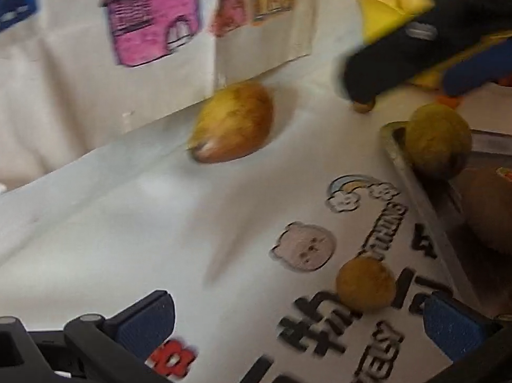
What's the actual width across the brown fruit near column 235, row 123, in metres? -> 0.06 metres
Camera-to-brown fruit near column 235, row 123 range, in metres? -> 0.26 metres
